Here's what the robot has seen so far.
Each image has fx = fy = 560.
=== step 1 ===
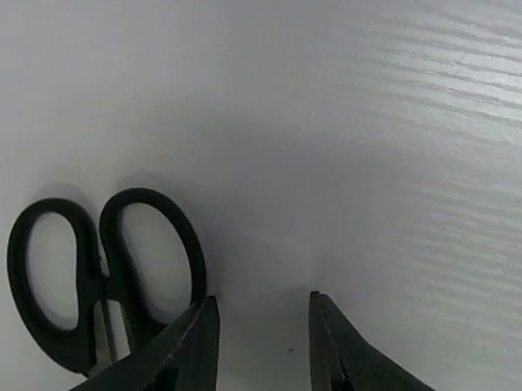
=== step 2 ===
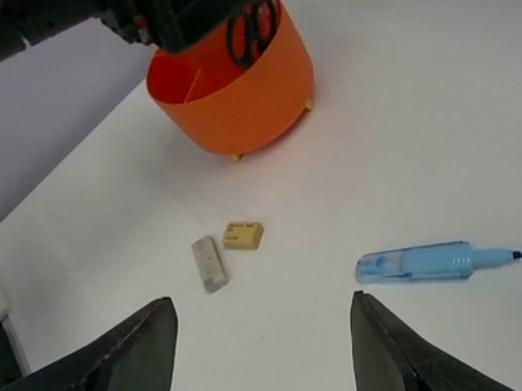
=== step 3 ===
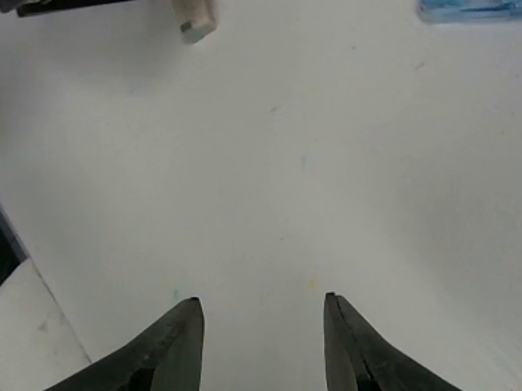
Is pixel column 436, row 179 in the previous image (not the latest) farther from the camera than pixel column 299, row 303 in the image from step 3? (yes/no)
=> yes
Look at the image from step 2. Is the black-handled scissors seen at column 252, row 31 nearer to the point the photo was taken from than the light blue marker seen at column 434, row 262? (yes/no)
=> no
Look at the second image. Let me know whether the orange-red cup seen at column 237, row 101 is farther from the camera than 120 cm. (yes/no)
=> no
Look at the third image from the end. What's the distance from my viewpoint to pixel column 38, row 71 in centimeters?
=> 15.6
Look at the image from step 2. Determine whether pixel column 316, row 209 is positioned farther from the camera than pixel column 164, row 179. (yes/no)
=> no
